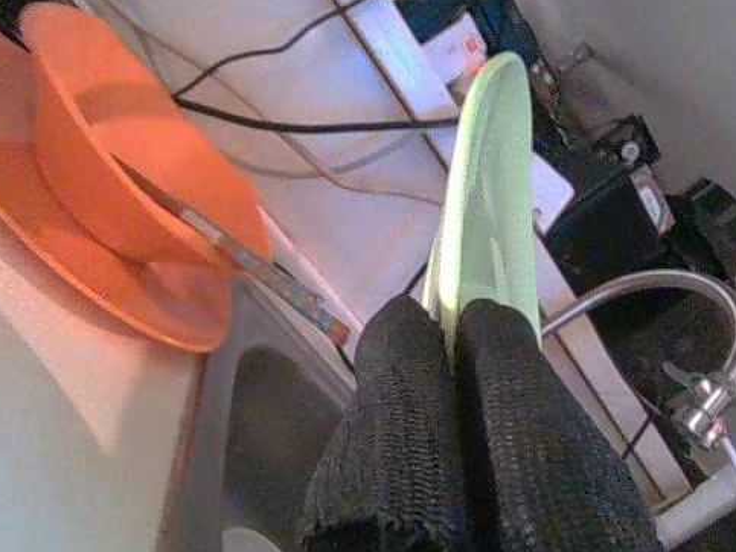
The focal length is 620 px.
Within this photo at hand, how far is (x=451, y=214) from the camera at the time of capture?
106 mm

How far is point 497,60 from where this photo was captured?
0.536 ft

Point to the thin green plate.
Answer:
(489, 180)

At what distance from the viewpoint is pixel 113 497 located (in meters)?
0.23

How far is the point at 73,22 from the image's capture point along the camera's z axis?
13.97 inches

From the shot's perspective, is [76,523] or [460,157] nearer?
[460,157]

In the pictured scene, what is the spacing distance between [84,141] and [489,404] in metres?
0.26

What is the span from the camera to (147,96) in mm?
422

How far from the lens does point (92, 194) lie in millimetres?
302

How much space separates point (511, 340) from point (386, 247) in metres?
0.55

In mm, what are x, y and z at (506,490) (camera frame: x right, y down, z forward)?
(14, 21, 60)

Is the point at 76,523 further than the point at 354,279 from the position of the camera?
No

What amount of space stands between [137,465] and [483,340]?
22.4 cm

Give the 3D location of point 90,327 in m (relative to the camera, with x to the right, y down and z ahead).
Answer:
(-0.129, 0.024, 0.291)

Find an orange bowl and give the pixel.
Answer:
(118, 148)

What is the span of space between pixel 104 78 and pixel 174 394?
0.21 meters

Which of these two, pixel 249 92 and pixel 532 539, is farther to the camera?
pixel 249 92

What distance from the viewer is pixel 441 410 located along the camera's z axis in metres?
0.07

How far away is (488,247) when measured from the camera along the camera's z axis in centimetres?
18.7
